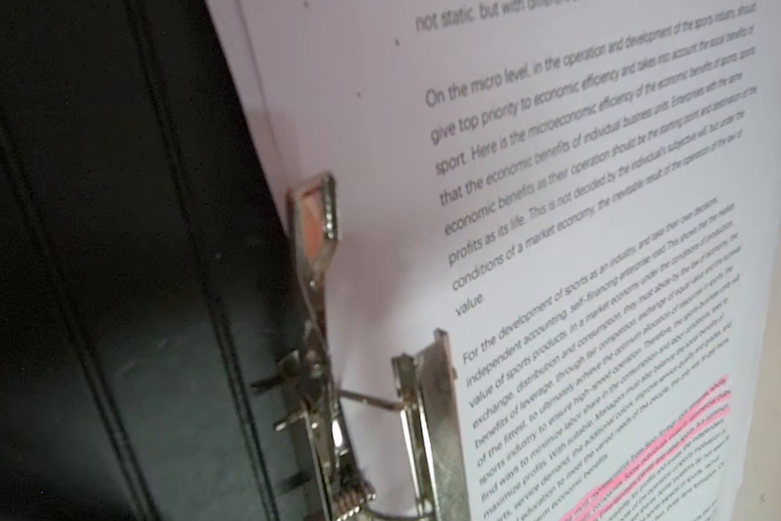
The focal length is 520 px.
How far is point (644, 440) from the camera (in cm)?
20.8
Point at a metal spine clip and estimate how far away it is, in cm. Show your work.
Position in the image: (425, 405)
Opposite edges: (302, 444), (456, 414)
Size in pixels = √((456 - 302)² + (444 - 414)²) = 157 px
Actual size ≈ 3.3 cm
Depth = focal length · actual size / size in pixels = 520 · 3.3 / 157 = 10.9 cm
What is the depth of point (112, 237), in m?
0.080
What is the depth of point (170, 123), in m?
0.080
